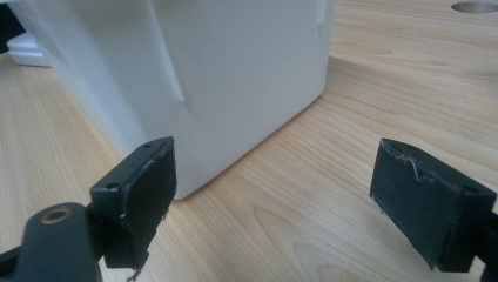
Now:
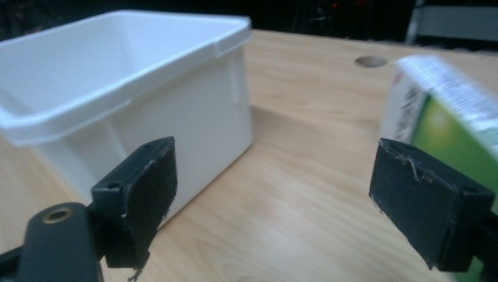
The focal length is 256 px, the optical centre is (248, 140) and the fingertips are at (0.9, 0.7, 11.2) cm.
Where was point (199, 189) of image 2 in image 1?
[256, 142]
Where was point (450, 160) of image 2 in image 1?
out of view
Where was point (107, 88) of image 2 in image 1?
out of view
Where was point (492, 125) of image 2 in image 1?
out of view
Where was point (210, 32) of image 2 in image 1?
out of view
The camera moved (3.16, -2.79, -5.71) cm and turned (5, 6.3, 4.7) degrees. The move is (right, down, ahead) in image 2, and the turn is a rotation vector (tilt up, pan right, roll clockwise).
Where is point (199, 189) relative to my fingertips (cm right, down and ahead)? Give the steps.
In image 1: (256, 142)
Lens distortion: small
Without the rotation = (256, 142) rotated by (-5, -6.3, -4.7) degrees = (229, 165)
Parallax in x = 229 − 199 = 30 px
Pixels from centre = 229 − 248 = -19 px
Depth = (focal length × move right − pixels from centre × move ahead) ÷ parallax = (256 × 3.16 − (-19) × (-5.71)) ÷ 30 = (808.96 − 108.49) ÷ 30 = 700.47 ÷ 30 = 23.3 cm
Right of the camera = (x − centre x) × depth ÷ focal length = (199 − 248) × 23.3 ÷ 256 = -4.5 cm
Down from the camera = (y − centre y) × depth ÷ focal length = (189 − 140) × 23.3 ÷ 256 = 4.5 cm
From the fingertips = (right, down, depth) − fingertips = (-4.5, 4.5, 23.3) − (0.9, 0.7, 11.2) = (-5.4, 3.8, 12.1) cm
Between the fingers? no
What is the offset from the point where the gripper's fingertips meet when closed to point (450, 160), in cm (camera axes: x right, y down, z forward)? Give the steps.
In image 1: out of view, so can't triangulate
Depth by eye ≈ 14.5 cm
Right of the camera ≈ 11.6 cm
Down from the camera ≈ 1.1 cm
From the fingertips = (right, down, depth) − fingertips = (11.6, 1.1, 14.5) − (0.9, 0.7, 11.2) = (10.7, 0.4, 3.3) cm
Between the fingers? no
